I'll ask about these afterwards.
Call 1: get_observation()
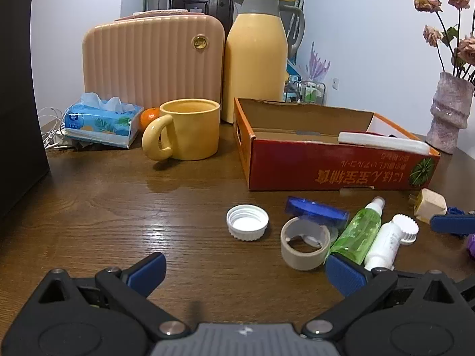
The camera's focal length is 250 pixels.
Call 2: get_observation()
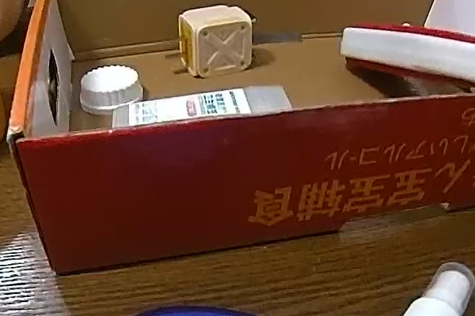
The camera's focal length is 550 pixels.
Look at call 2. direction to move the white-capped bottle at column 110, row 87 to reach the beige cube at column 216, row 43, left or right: right
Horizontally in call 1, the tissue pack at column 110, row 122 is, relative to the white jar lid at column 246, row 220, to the left.
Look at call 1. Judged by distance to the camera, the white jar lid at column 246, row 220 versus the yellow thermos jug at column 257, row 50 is closer.
